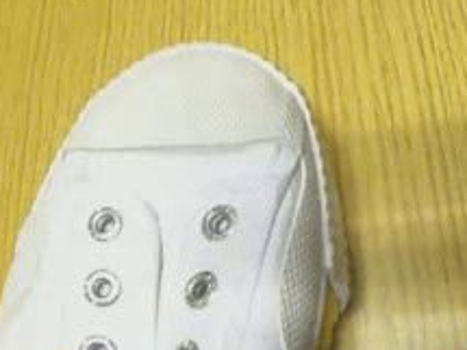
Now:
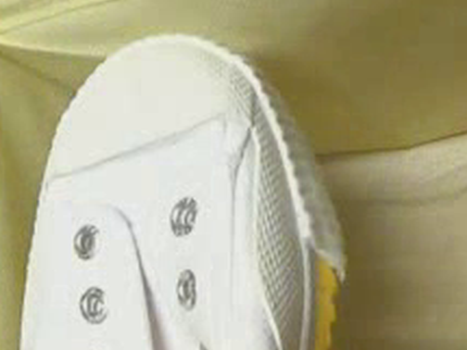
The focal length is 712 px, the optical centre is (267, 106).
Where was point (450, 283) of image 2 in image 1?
out of view
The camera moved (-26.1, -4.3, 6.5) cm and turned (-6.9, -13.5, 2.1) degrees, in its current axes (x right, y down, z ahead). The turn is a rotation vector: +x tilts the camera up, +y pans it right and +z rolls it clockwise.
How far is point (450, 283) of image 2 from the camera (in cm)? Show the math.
Same point in image 1: out of view, so can't triangulate
Depth ≈ 28.0 cm
